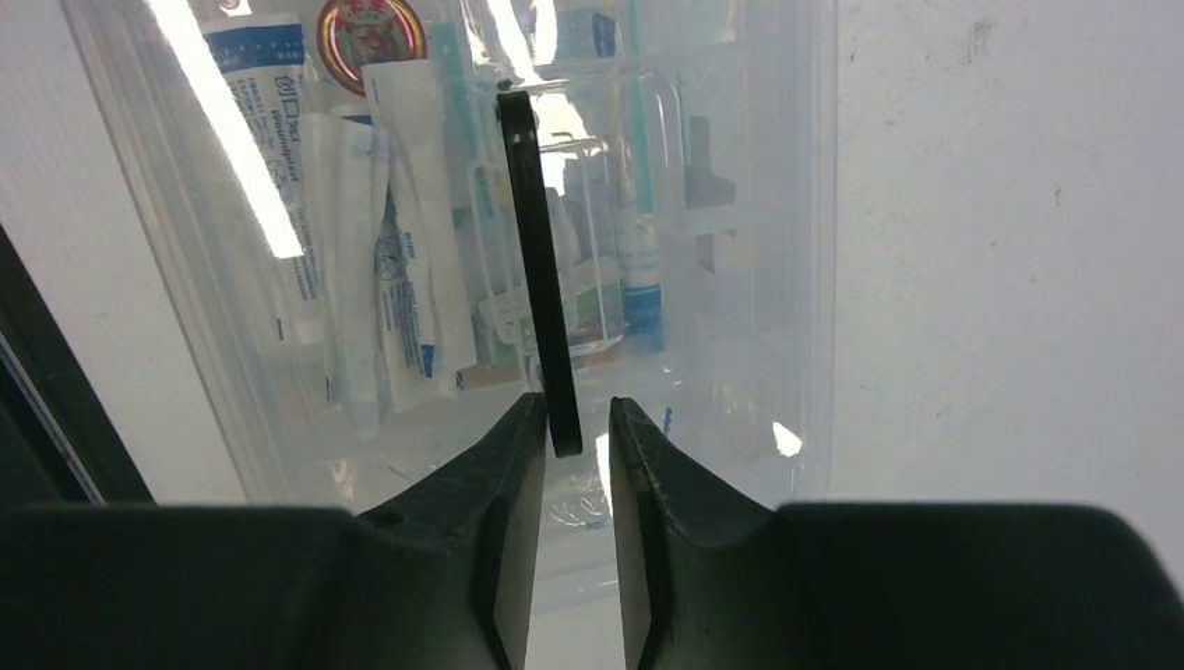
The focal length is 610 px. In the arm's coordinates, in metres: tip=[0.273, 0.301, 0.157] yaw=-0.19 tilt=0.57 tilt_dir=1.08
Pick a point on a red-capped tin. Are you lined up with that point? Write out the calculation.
Red-capped tin: pixel (397, 41)
Where the gripper would land: (522, 273)
Gap right in the image ≈ -0.038 m
Gap up in the image ≈ 0.086 m
Image right, in the arm's axes = (cos(yaw), sin(yaw)) = (cos(-0.19), sin(-0.19)) = (0.982, -0.189)
Image up, in the arm's axes = (-sin(yaw), cos(yaw)) = (0.189, 0.982)
Move = gap right × image right + gap up × image up = -0.038 × (0.982, -0.189) + 0.086 × (0.189, 0.982) = (-0.021, 0.092) m
Goal = tip + move = (0.273, 0.301) + (-0.021, 0.092) = (0.252, 0.393) m
Distance to move = √((-0.021)² + 0.092²) = 0.094 m
Lined up (within 0.02 m)? 0.094 ≥ 0.02, so no
